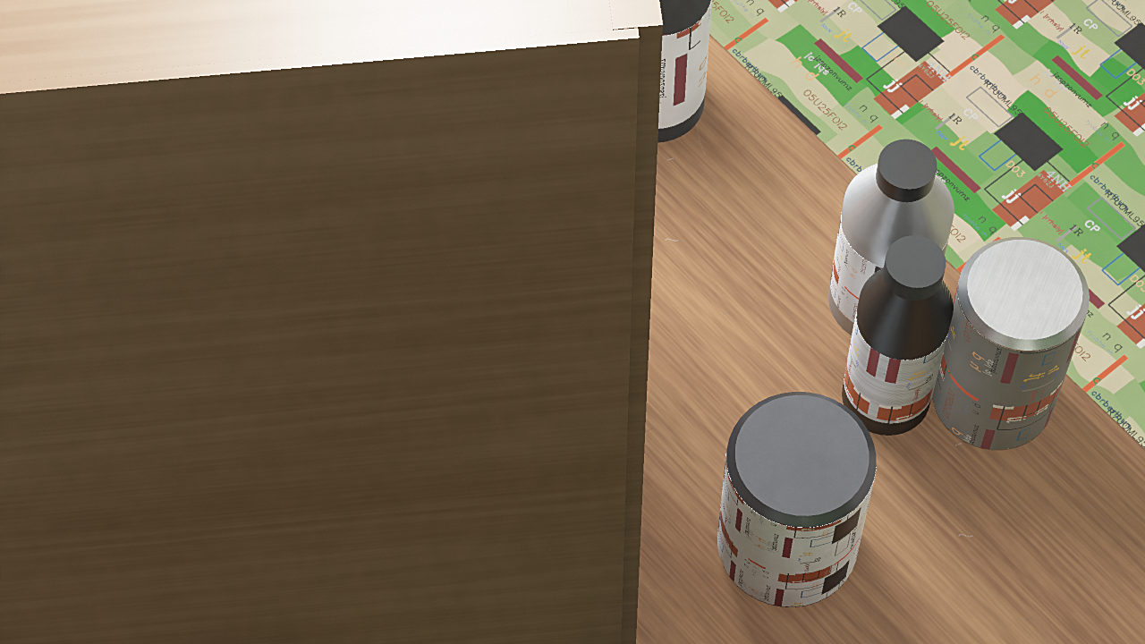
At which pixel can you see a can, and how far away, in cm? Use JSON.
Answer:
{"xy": [794, 498], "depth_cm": 126.9}

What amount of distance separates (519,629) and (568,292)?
0.305m

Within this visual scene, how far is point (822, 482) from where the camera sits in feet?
4.176

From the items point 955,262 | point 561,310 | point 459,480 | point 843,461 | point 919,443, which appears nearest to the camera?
point 561,310

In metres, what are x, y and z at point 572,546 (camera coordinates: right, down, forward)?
(0.000, 0.095, 1.094)

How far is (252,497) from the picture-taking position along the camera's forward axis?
1.020 metres

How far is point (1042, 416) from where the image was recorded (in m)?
1.378

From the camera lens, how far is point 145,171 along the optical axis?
2.651ft

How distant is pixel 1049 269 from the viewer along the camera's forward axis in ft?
4.317

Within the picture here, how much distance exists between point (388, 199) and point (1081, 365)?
1.700 meters

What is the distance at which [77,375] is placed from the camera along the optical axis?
919 millimetres

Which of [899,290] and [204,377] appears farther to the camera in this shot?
[899,290]

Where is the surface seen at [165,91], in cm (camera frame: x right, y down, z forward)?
(-12.1, -6.8, 77.1)

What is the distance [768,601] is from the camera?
4.438ft

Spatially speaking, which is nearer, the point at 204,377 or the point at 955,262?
the point at 204,377

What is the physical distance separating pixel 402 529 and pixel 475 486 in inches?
1.83

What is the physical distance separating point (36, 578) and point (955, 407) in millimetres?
529

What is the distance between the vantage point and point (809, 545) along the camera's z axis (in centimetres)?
128.6
